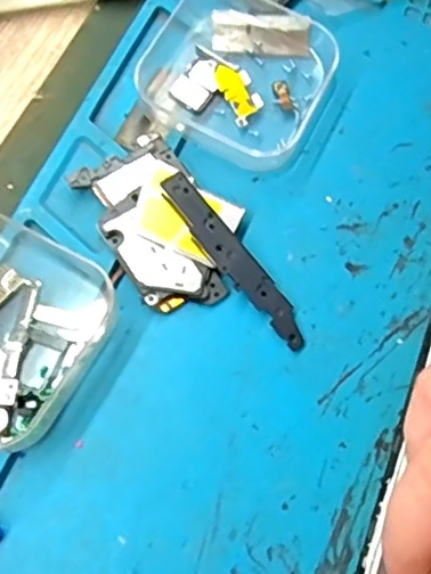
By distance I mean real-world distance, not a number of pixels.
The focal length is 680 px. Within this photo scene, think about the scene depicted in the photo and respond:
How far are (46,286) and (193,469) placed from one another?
76 millimetres

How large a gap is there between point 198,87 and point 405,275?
103 millimetres

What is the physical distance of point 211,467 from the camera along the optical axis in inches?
8.29

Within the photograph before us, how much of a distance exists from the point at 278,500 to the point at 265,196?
0.10 metres

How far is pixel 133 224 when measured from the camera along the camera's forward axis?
0.758 ft

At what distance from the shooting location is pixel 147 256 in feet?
0.75

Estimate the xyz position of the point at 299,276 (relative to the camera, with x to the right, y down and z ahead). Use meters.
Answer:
(0.029, -0.004, 0.231)

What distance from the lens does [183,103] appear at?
0.25 metres

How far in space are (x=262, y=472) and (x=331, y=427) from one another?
2.5 cm

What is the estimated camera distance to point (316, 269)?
0.761 feet

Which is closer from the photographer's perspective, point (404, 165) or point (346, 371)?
point (346, 371)

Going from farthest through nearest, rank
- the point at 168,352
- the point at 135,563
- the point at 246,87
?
the point at 246,87 → the point at 168,352 → the point at 135,563

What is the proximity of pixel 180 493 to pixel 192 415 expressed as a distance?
2.3cm

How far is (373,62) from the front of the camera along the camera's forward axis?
10.26 inches

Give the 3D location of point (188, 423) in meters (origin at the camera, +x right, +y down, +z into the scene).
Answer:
(-0.008, 0.042, 0.216)

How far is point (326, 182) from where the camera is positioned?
0.24 metres

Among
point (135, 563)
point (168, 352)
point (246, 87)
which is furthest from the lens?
point (246, 87)

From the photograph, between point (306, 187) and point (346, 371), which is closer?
point (346, 371)

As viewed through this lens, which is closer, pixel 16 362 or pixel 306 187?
pixel 16 362

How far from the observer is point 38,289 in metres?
0.23

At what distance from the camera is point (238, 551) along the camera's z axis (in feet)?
0.66

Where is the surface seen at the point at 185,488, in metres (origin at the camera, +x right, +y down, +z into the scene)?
(-0.009, 0.060, 0.209)

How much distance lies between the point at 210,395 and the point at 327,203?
80 millimetres
